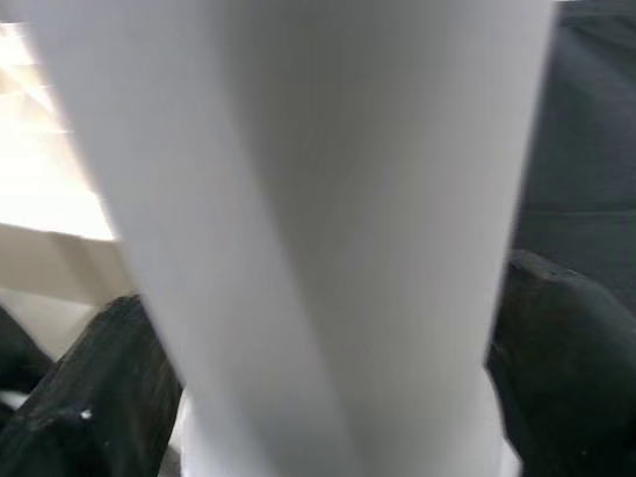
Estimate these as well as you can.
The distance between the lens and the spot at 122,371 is 0.060 m.
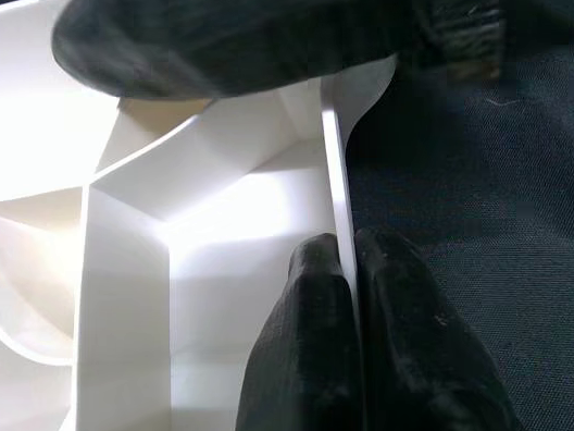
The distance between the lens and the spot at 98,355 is 0.125 m.
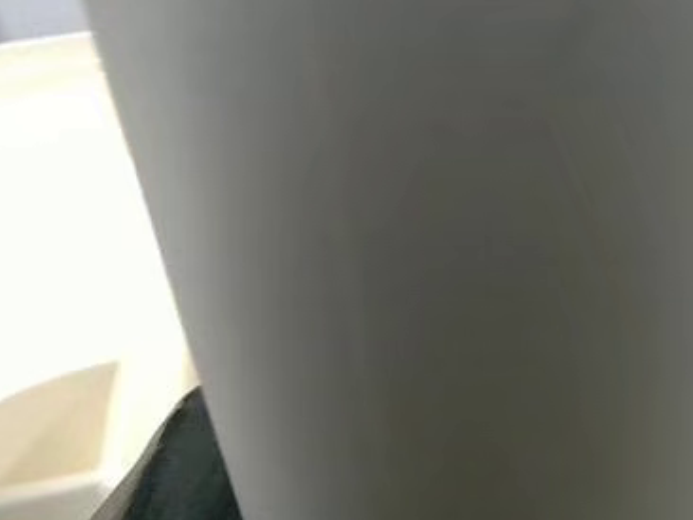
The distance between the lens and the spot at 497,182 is 0.049 m.
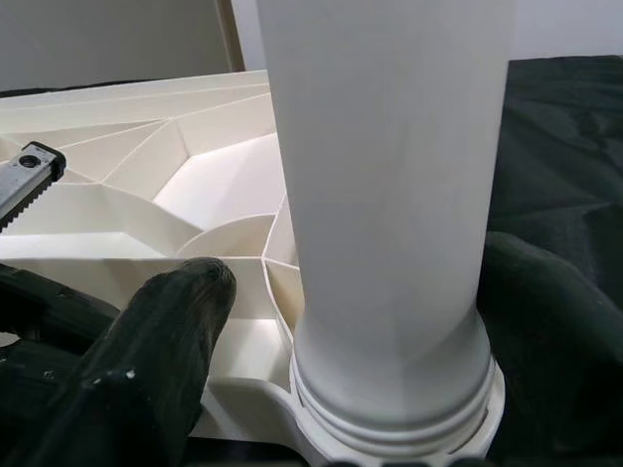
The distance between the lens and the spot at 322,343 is 0.082 m.
